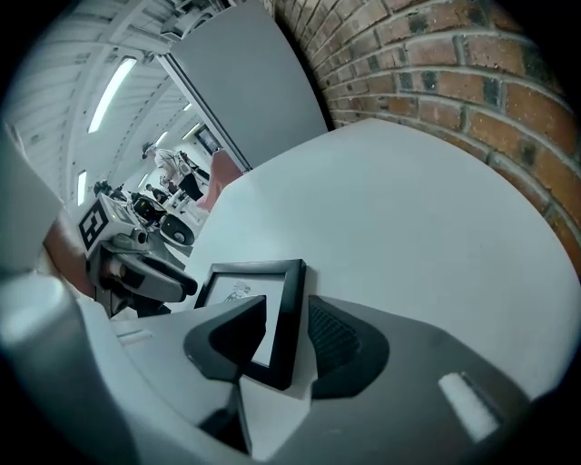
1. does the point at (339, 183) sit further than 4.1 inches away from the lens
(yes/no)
Yes.
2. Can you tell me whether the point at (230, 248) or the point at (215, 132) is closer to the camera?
The point at (230, 248).
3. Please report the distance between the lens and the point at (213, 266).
~7.8 inches.
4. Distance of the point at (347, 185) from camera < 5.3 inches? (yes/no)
No.
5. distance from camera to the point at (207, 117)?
~20.8 inches.
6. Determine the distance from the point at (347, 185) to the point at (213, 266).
~9.5 inches.
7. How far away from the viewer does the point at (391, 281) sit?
~3.7 inches.
